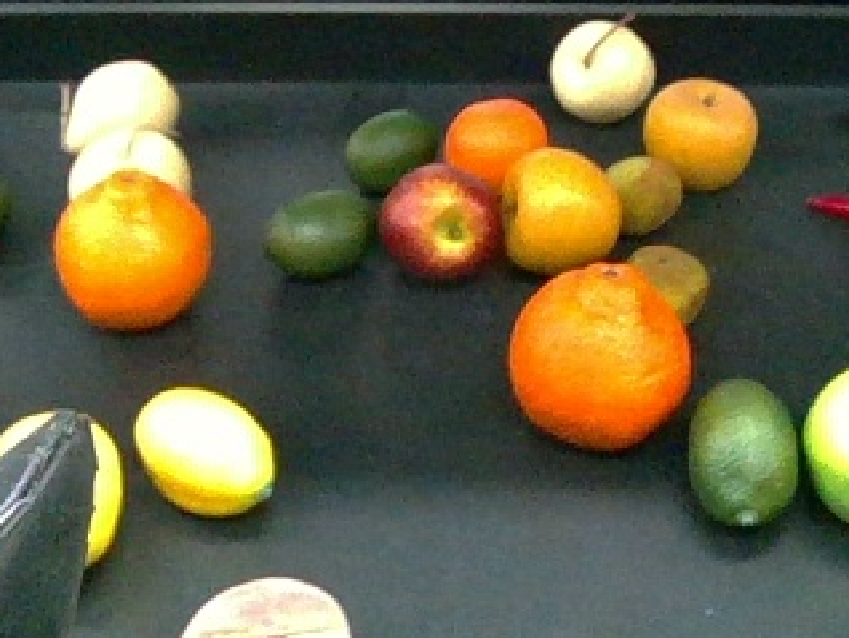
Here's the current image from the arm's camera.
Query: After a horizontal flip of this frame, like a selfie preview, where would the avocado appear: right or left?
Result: left
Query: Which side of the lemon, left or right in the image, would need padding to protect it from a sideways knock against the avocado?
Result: right
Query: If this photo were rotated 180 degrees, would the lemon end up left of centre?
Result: no
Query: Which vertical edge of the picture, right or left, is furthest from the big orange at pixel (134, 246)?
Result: right
